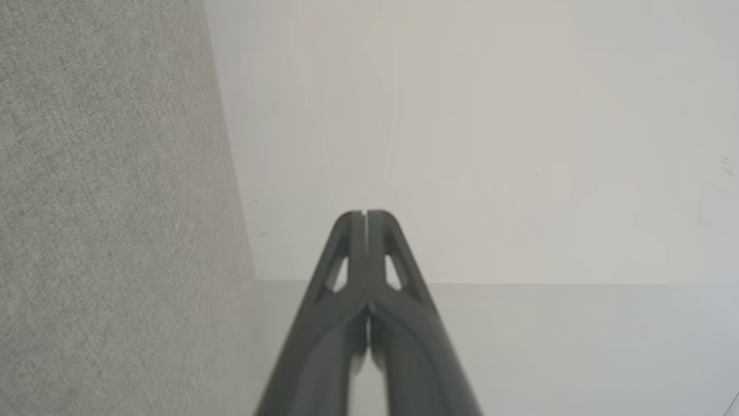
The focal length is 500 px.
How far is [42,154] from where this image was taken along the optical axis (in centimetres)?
18.4

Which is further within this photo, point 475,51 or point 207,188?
point 475,51

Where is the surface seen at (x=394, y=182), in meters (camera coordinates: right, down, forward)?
(0.035, -0.037, 0.683)

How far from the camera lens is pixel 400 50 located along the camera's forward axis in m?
0.556

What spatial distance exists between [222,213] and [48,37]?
0.223 meters

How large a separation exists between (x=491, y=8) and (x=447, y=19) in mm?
48

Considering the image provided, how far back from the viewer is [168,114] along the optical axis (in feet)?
0.949

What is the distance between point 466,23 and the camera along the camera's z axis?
0.530m

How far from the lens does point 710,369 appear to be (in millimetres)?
843

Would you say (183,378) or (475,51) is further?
(475,51)

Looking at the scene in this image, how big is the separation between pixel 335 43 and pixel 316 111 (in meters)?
0.096

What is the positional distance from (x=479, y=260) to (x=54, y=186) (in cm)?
62.7

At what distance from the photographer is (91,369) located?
8.92 inches

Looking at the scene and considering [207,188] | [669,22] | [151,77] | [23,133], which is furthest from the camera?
[669,22]

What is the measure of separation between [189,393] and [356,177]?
401 mm

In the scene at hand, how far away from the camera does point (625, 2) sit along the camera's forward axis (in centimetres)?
48.9

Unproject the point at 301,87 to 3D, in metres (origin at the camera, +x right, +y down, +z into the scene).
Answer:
(-0.084, -0.149, 0.603)

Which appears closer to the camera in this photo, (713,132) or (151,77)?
(151,77)

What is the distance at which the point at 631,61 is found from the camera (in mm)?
527

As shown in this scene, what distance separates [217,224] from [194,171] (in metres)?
0.064

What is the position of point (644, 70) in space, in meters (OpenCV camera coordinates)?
(0.305, -0.152, 0.531)

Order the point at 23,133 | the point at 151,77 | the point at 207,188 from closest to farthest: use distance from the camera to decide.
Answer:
the point at 23,133 → the point at 151,77 → the point at 207,188

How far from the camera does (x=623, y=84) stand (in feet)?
1.790
